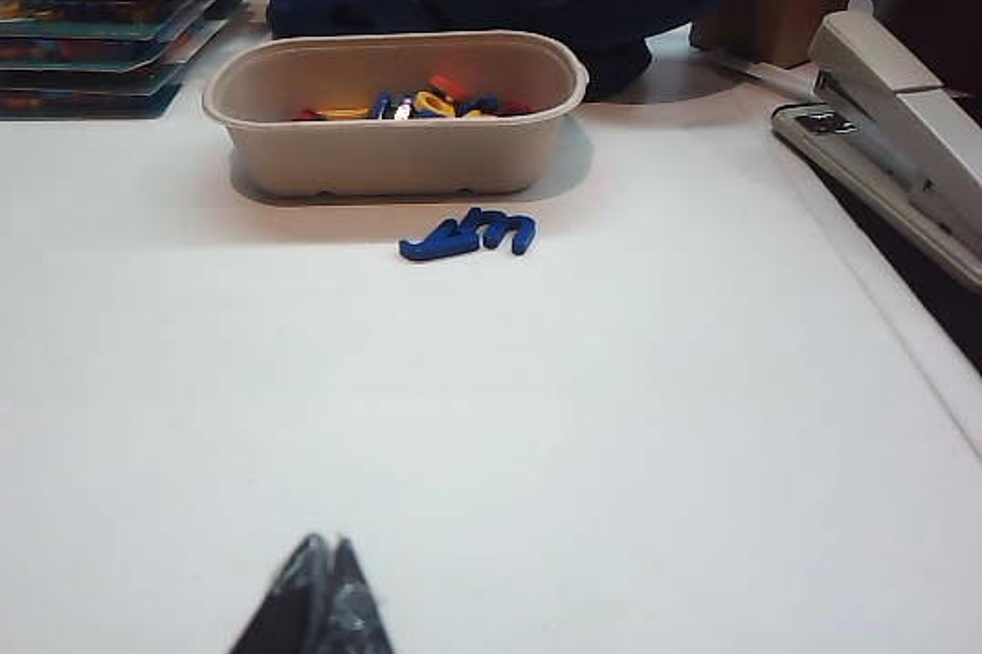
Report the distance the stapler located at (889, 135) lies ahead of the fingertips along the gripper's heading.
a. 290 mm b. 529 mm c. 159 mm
a
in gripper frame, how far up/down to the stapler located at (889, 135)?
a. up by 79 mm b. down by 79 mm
b
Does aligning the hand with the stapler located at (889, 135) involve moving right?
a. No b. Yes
b
